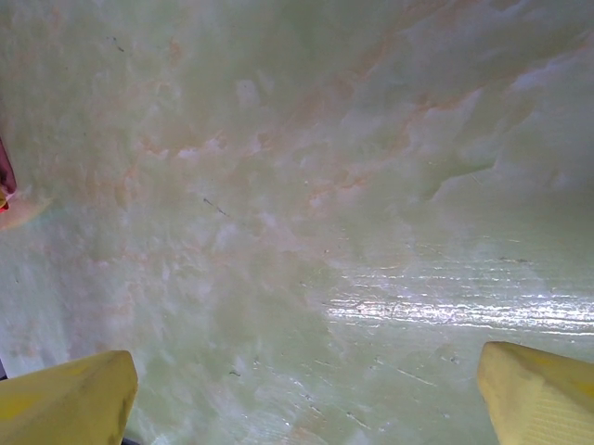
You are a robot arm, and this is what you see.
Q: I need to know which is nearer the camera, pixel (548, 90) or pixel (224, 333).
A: Pixel (548, 90).
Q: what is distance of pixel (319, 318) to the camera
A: Approx. 7.7 in.
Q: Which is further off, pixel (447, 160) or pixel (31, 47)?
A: Pixel (31, 47).
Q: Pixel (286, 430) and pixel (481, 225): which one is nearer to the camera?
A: Pixel (481, 225).
